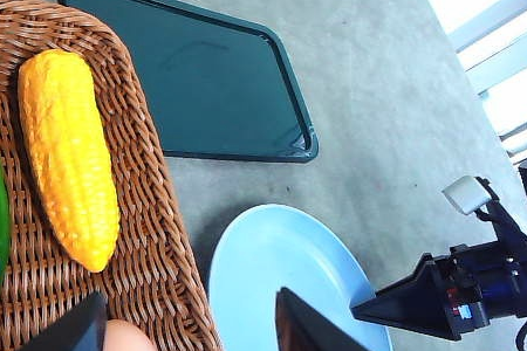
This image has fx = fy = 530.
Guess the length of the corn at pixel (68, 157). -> approximately 13.7 cm
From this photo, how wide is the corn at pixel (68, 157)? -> approximately 4.6 cm
